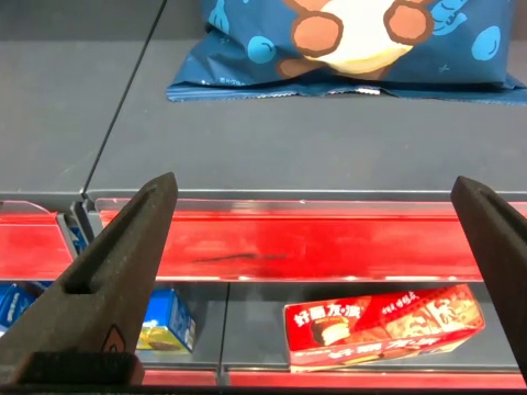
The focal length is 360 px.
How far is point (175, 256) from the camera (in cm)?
18.1
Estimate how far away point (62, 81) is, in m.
0.22
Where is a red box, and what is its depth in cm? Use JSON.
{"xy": [382, 323], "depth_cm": 43.3}
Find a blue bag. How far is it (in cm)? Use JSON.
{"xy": [348, 44], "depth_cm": 17.8}
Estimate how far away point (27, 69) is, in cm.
22.9
